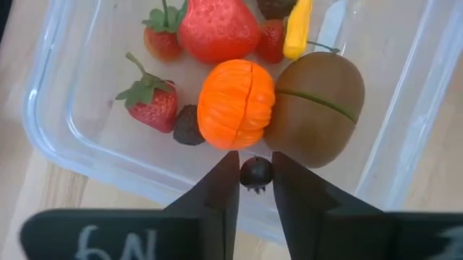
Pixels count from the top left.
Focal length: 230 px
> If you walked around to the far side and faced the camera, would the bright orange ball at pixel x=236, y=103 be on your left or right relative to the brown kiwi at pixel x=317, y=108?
right
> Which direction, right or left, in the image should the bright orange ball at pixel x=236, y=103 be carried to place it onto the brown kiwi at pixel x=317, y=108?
right
